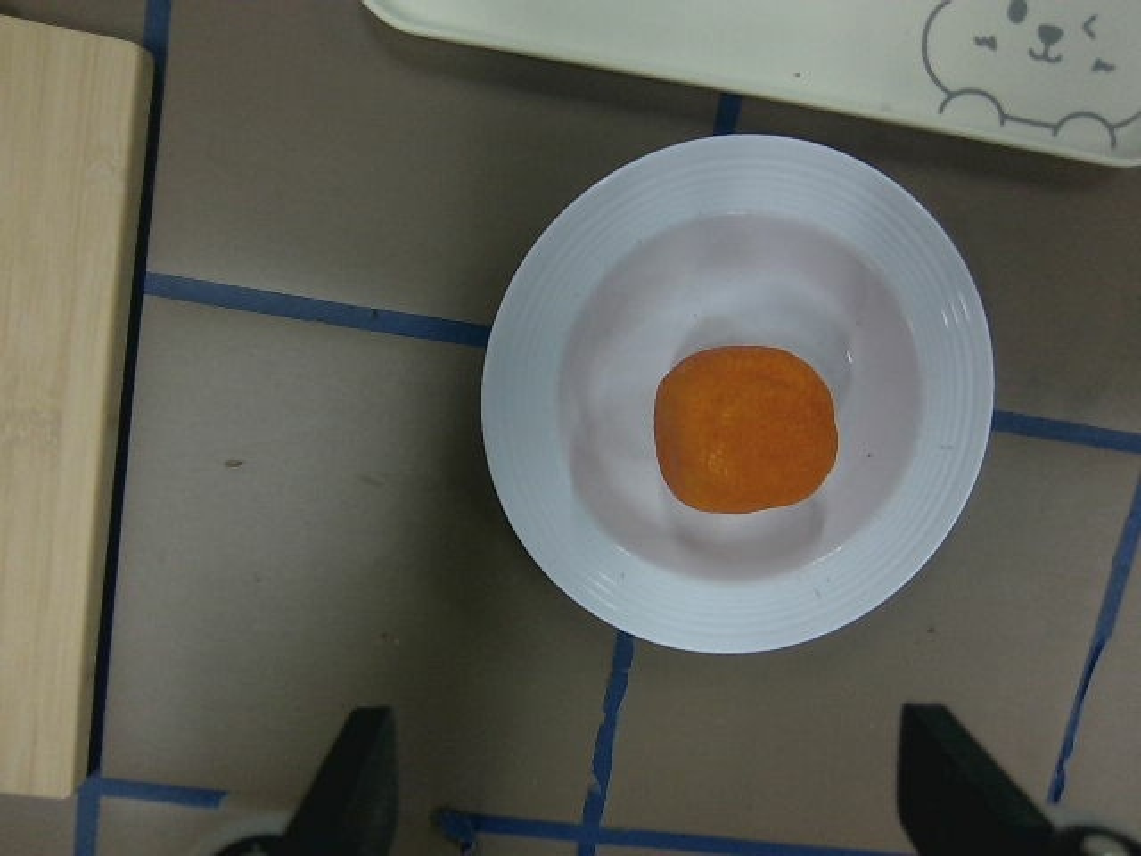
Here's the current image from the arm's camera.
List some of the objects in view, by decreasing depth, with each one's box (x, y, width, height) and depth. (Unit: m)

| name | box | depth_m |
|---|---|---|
| cream plastic tray | [364, 0, 777, 166] | 0.372 |
| white plate | [483, 136, 510, 517] | 0.356 |
| wooden board | [0, 18, 152, 779] | 0.334 |

